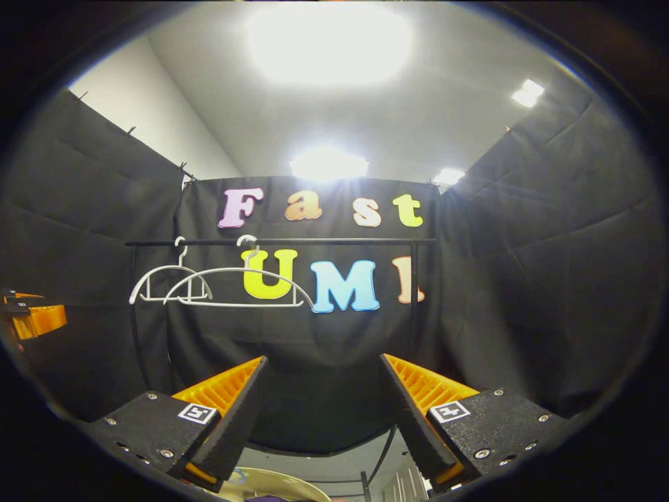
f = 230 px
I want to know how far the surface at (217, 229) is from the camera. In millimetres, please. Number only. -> 1191
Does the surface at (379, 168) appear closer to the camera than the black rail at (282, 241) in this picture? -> no
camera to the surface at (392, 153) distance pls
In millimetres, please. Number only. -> 2785
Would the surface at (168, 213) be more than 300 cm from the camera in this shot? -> no
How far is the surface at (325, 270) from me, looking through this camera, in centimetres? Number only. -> 116.5
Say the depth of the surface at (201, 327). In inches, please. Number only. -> 37.9
